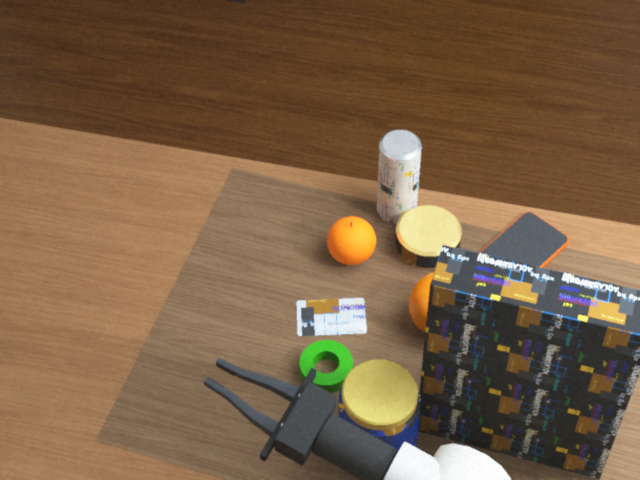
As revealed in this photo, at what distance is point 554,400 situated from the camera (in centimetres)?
121.6

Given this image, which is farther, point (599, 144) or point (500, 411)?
point (599, 144)

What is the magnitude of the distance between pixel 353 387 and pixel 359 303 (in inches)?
9.50

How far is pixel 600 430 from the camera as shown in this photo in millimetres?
1233

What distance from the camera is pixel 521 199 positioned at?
2544 mm

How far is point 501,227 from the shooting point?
1.543m

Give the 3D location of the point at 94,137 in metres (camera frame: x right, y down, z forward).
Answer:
(-0.323, -0.147, 1.658)

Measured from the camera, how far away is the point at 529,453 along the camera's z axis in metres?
1.314

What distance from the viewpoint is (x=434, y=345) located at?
3.954 ft

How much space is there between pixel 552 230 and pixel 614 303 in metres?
0.424

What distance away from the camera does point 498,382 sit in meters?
1.222

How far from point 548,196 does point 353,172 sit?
43.5 cm

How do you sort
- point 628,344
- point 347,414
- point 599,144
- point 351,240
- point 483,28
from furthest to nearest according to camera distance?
point 483,28 → point 599,144 → point 351,240 → point 347,414 → point 628,344

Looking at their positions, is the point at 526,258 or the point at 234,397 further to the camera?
the point at 526,258

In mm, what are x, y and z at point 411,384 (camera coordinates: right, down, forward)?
(98, 155, 1241)

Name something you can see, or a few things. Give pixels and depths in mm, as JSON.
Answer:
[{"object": "card", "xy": [331, 317], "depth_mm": 1455}, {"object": "box", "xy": [528, 360], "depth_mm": 1174}]

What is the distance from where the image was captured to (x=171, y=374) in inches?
55.41

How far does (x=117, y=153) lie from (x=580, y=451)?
0.766 m
